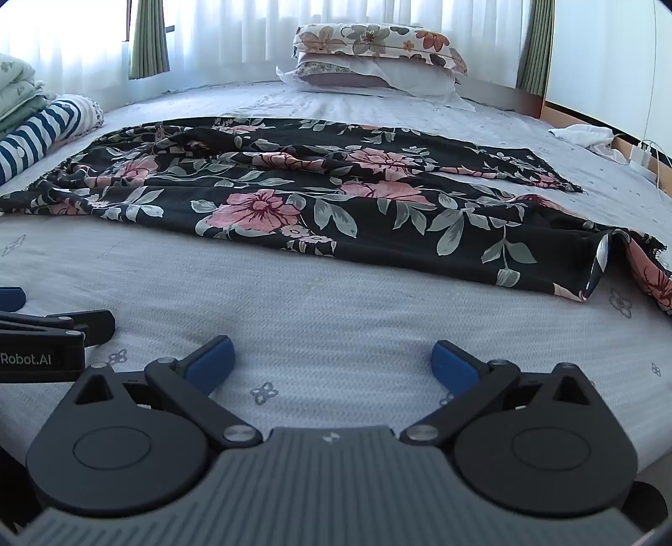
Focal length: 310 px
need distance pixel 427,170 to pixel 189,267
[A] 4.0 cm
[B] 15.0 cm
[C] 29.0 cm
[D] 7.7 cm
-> C
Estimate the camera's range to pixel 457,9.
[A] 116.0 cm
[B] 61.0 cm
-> A
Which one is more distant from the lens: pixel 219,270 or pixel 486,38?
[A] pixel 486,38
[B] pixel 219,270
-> A
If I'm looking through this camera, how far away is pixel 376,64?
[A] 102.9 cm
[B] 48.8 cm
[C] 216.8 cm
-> A
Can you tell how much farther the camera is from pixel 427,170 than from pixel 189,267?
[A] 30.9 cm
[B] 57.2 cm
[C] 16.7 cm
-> C
